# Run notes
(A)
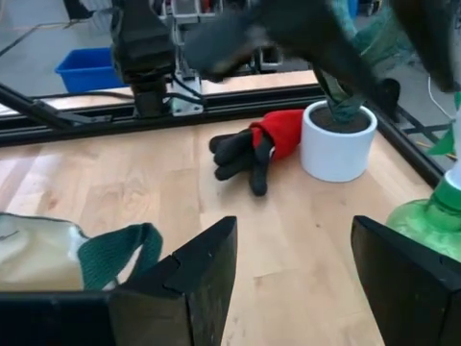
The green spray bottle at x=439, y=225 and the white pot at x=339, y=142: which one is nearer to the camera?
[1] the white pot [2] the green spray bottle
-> 2
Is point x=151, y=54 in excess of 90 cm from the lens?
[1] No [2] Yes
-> 1
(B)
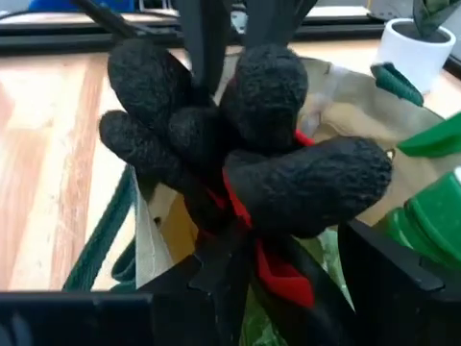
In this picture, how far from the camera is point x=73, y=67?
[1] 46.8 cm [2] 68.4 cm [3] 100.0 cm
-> 1
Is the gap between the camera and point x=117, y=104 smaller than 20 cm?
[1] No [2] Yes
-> 1
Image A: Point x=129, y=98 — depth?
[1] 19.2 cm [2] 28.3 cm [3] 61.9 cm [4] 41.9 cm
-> 3
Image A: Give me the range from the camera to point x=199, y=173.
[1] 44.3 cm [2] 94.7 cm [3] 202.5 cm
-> 1
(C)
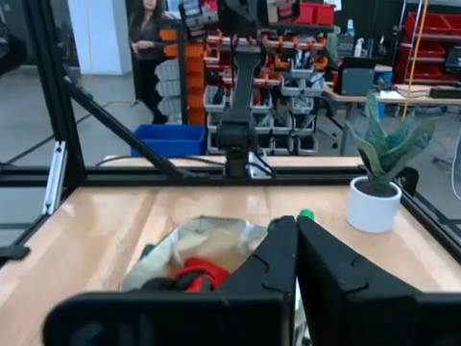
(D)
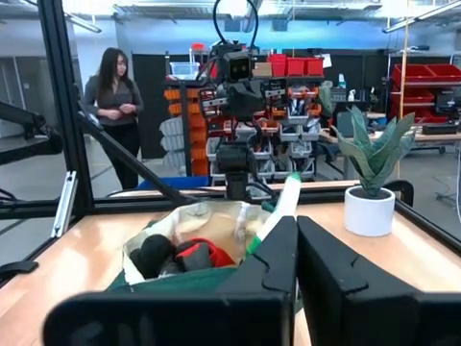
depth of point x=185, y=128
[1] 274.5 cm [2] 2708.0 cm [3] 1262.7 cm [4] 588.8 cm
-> 1
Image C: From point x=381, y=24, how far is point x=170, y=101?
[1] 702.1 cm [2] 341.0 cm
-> 2
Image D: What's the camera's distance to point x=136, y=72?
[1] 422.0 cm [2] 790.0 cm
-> 1
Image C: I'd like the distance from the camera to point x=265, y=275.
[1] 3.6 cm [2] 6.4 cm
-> 2
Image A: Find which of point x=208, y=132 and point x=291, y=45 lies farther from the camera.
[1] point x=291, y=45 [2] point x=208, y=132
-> 2
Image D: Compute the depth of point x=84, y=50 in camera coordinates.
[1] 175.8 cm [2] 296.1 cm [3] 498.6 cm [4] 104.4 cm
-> 3
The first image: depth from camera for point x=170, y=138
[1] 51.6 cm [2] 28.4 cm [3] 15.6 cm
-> 1
